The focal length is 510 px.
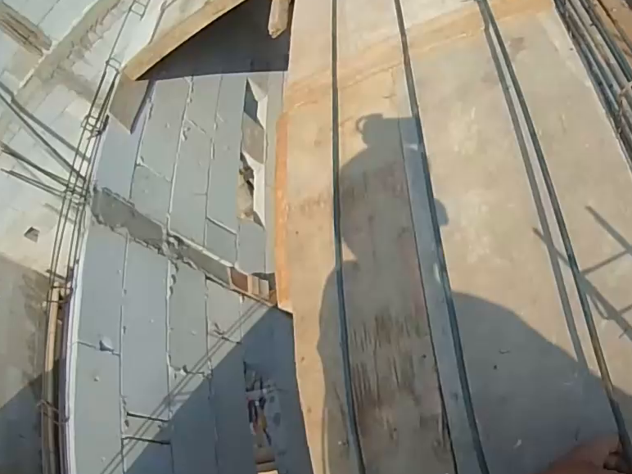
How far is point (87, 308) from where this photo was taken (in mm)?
1535

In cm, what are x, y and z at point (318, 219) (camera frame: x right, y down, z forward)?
(0.4, -3.2, 92.9)

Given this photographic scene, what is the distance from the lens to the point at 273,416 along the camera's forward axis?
2222 millimetres

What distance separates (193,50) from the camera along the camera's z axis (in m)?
2.384

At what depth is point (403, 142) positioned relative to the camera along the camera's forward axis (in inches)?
34.97

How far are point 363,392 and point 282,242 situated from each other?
0.358 metres

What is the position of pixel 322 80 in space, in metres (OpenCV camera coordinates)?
(-0.001, -0.338, 1.075)

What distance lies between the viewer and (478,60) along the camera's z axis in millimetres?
861

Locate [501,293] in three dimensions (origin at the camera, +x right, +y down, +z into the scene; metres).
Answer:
(0.256, 0.078, 0.662)

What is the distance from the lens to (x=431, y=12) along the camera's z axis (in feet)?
3.267

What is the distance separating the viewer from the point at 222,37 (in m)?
2.611

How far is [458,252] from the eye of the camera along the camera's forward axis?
28.77 inches

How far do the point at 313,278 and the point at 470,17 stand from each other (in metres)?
0.599

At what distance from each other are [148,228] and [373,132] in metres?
1.250

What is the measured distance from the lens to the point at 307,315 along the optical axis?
86.5 centimetres

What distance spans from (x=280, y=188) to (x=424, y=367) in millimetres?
519
